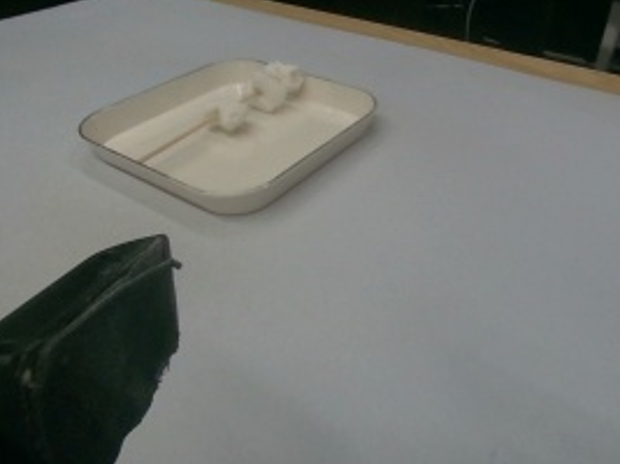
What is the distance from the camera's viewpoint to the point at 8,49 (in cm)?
49.7

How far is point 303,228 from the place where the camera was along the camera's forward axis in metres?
0.264

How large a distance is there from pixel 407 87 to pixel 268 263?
219mm

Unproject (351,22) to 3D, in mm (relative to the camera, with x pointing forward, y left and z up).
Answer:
(586, -50, 246)

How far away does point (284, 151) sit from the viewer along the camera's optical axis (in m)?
0.321

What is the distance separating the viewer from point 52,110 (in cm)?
39.0

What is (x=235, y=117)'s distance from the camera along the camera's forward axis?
35.0 cm

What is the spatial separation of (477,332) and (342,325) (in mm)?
56

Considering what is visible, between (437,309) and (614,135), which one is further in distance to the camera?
(614,135)

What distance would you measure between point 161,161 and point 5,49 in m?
0.287

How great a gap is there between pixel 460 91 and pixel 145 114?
9.16 inches

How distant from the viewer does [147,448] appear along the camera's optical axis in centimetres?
17.9

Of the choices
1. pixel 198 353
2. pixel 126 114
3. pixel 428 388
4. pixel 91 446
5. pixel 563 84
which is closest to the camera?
pixel 91 446

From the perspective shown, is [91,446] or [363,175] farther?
[363,175]

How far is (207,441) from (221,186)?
0.501 feet

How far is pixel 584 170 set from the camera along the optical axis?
0.288 meters

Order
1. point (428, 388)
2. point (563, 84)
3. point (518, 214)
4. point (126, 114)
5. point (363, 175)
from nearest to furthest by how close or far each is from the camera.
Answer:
1. point (428, 388)
2. point (518, 214)
3. point (363, 175)
4. point (126, 114)
5. point (563, 84)

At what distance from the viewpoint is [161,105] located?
0.370 metres

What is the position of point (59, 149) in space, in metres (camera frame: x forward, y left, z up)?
(0.344, 0.160, 0.053)

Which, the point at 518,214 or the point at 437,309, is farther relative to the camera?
the point at 518,214

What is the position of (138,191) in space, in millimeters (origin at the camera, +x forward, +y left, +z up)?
(300, 97, 23)

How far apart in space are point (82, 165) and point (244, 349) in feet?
0.607

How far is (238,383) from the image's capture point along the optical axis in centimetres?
19.6
